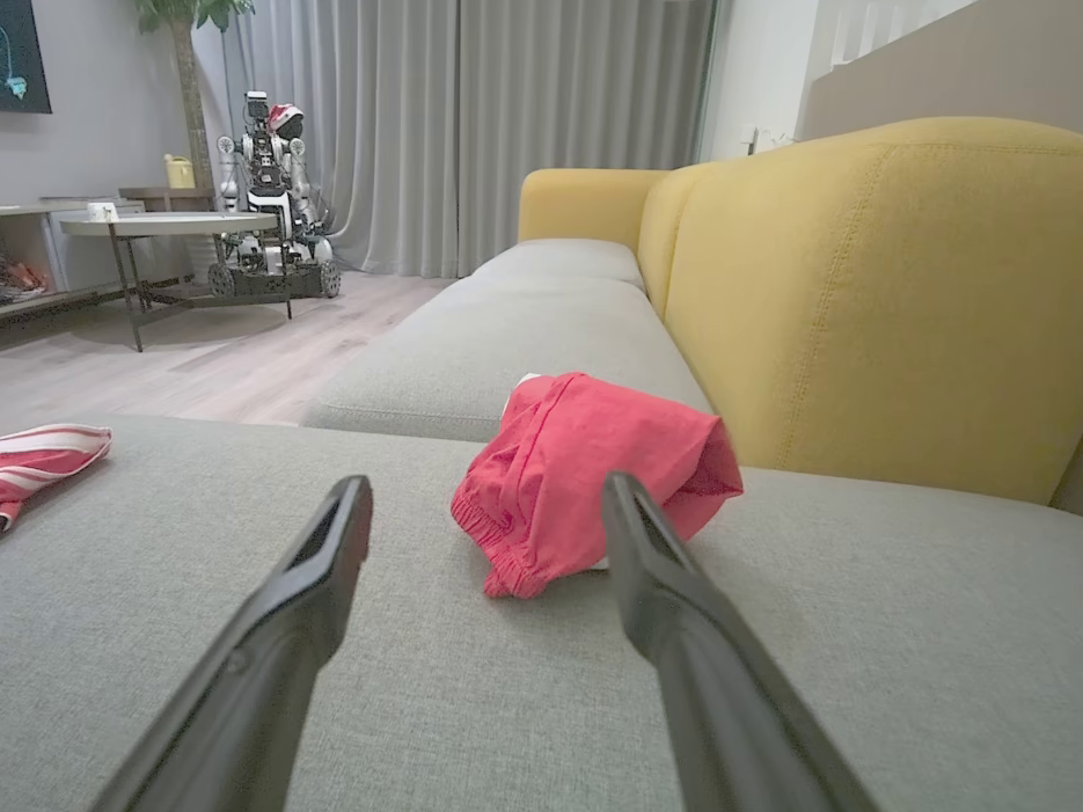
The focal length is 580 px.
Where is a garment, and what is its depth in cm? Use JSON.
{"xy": [586, 428], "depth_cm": 30.8}
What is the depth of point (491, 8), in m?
3.216
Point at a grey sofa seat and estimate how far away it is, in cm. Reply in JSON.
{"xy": [988, 636], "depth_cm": 30.4}
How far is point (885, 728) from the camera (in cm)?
25.0
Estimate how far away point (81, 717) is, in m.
0.255
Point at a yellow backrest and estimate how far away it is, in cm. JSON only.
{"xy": [906, 265], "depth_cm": 50.8}
